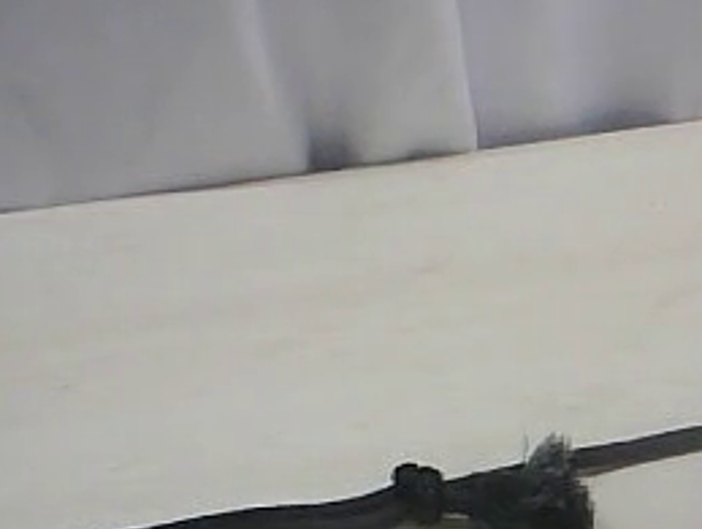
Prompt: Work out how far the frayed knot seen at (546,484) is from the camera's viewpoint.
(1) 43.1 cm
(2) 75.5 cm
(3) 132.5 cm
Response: 1

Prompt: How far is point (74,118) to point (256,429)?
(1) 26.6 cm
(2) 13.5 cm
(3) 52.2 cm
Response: 1

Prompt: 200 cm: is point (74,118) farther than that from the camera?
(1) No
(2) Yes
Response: 1

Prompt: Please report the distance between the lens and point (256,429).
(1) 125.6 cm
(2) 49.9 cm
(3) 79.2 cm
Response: 2

